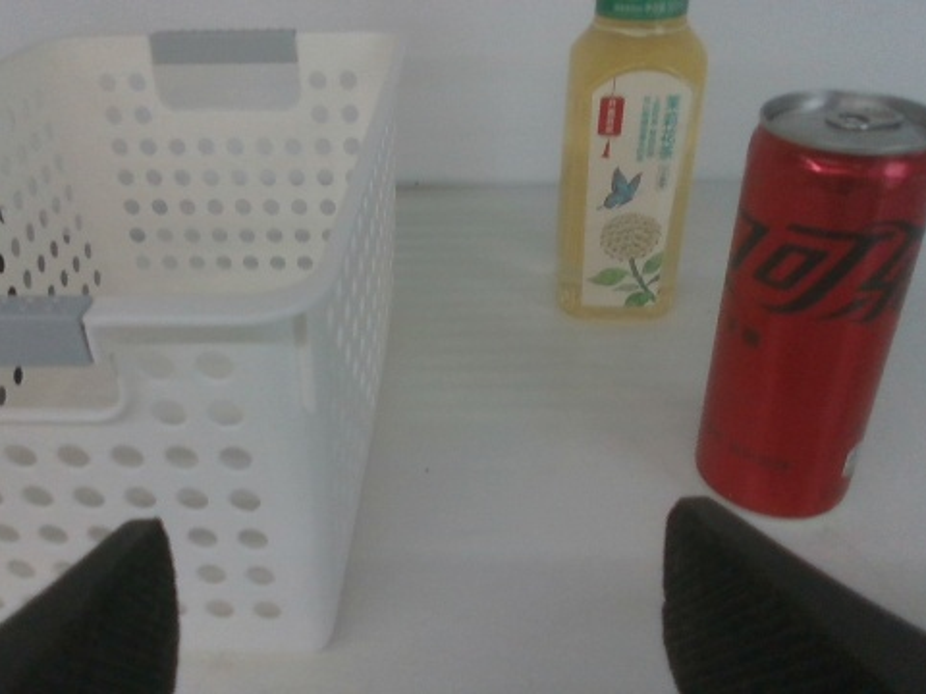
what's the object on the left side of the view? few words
white plastic basket with holes
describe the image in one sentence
A white perforated plastic basket, a bottle of yellow drink and a red can stand on a white surface, with two dark gripper fingers at the bottom edge.
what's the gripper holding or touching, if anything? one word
Nothing
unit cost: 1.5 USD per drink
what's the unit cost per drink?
The unit cost is 1.5 USD per drink.
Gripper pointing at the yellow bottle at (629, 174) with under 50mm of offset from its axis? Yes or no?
No.
